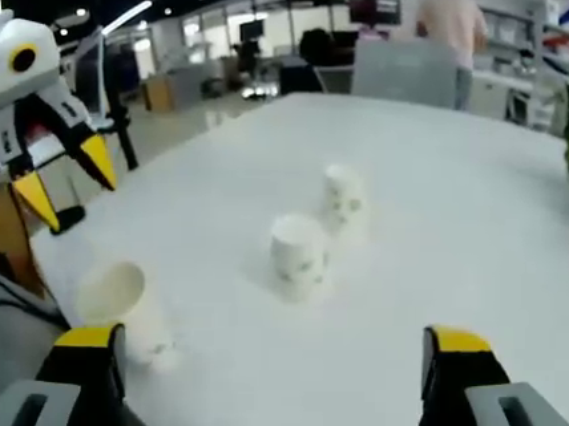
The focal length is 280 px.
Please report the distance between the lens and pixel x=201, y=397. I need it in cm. around 21.1 cm
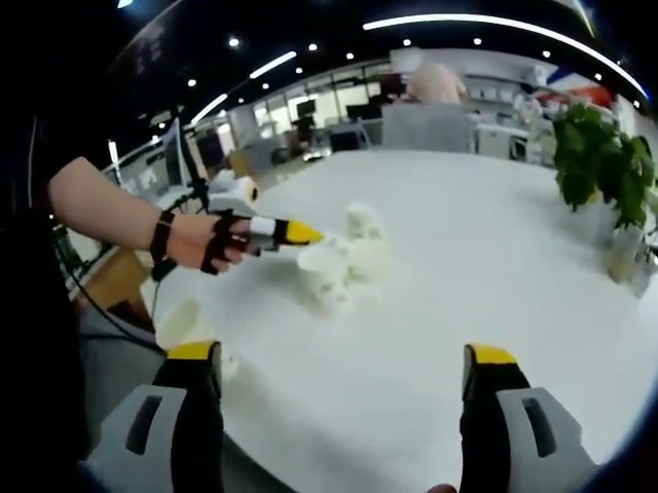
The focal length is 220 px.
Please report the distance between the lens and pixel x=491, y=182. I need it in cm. around 55.3 cm
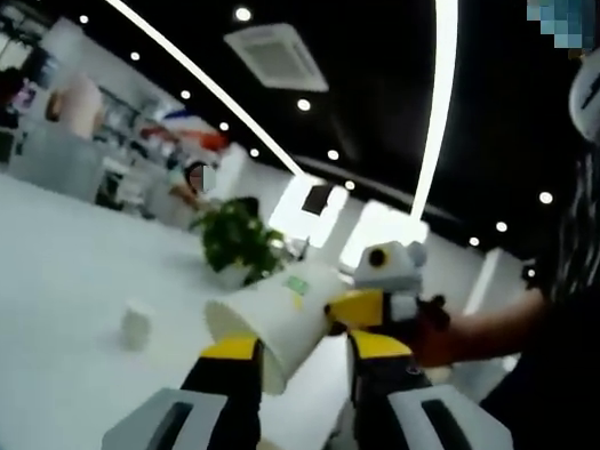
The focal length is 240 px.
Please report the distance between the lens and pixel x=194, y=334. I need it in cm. around 47.2 cm
